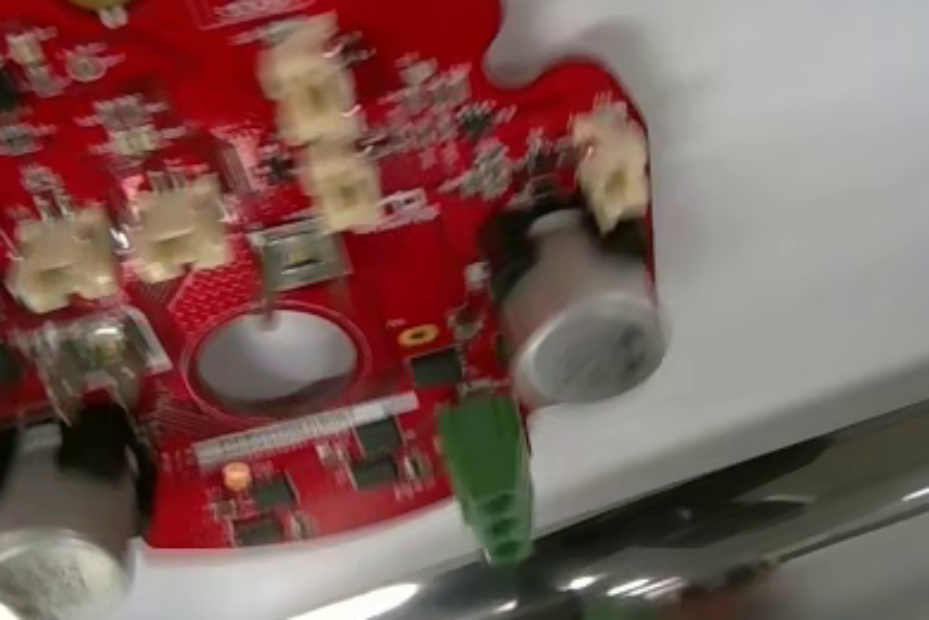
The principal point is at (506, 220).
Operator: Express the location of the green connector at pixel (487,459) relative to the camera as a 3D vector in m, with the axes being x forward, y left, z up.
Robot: (0.113, 0.002, -0.029)
